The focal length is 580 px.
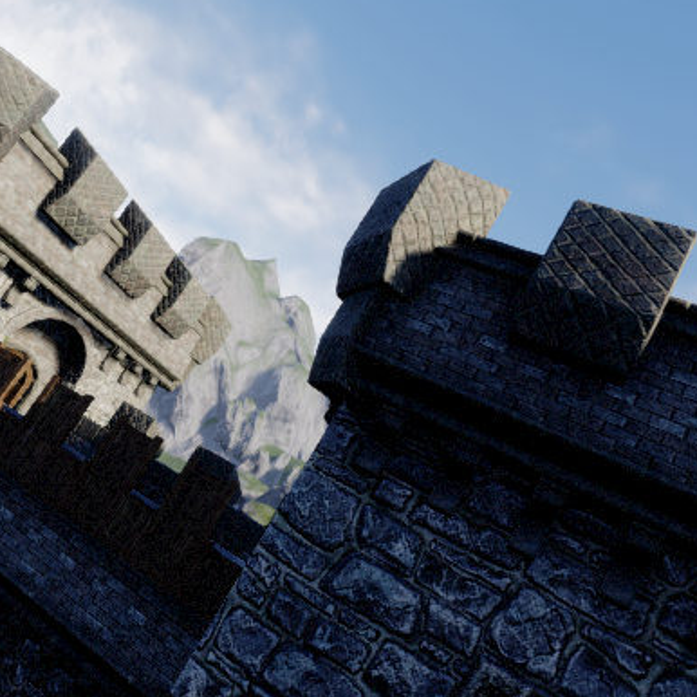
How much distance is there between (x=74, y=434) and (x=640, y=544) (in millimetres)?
14697

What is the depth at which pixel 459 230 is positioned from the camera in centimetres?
800

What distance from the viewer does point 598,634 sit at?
19.4 ft

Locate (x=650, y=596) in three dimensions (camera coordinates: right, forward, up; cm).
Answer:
(316, 600, -263)

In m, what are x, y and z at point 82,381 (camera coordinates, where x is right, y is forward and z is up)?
(-7.95, 16.76, -1.05)

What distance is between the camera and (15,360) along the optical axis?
12.5 metres

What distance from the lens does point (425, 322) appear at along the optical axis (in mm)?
7443

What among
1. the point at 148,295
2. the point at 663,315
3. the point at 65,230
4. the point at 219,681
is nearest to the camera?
the point at 219,681

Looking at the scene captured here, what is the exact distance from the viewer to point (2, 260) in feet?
43.0

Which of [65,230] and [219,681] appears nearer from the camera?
[219,681]

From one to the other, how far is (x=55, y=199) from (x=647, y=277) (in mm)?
12290

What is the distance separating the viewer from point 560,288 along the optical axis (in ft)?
22.1

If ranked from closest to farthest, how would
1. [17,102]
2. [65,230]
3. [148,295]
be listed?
[17,102] < [65,230] < [148,295]

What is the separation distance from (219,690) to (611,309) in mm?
6196

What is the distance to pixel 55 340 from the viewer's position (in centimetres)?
1639

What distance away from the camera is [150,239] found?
15981 millimetres

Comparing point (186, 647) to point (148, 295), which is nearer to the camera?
point (186, 647)

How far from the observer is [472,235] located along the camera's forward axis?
7910 millimetres

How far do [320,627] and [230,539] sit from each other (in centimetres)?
757

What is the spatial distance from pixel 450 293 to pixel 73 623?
877 cm

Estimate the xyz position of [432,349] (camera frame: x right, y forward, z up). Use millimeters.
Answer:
(1020, 7252, -50)

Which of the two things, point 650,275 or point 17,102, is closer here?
point 650,275

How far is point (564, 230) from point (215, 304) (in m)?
15.4
